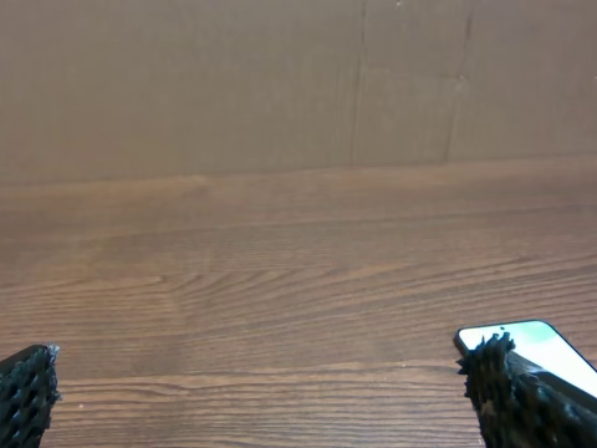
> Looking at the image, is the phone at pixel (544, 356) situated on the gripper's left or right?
right
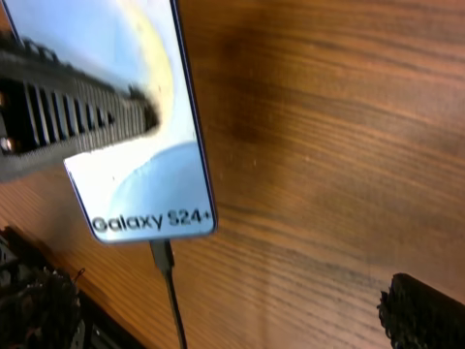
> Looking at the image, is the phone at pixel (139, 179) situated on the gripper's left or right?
left
